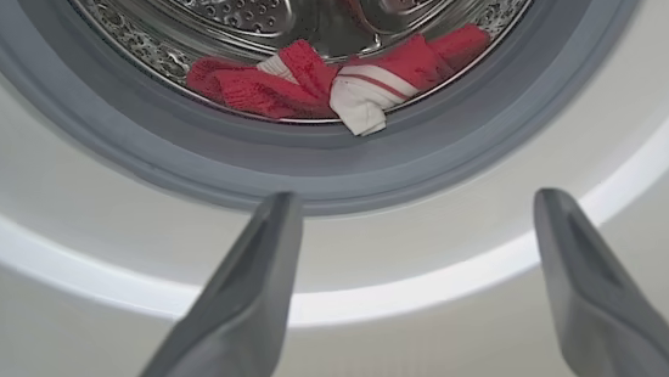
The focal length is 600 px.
Question: Estimate the distance that separates the spot at (145, 276) and the spot at (82, 181). I need it in centimetres.
Answer: 6.8 cm.

Question: Tell me how far into the scene the spot at (370, 234) sits, measured from the camera. I need it in centimetres.
Answer: 34.1 cm.

Question: Could you estimate how far the spot at (366, 142) is from the camera (centimetres)?
Answer: 34.0 cm.

Question: Quick check: how far is the spot at (366, 142) from the spot at (249, 99) (centimetres)?
Answer: 7.5 cm.

Question: how far away is the spot at (504, 212) from the camera in this shot
I need it in centimetres.
Answer: 33.9 cm.

Question: How much more depth does the spot at (145, 276) have than the spot at (583, 84) (centimetres)?
Answer: 5.9 cm.

Question: From where this photo was taken, how far away is the spot at (249, 99) (centimetres)?
Answer: 35.5 cm.

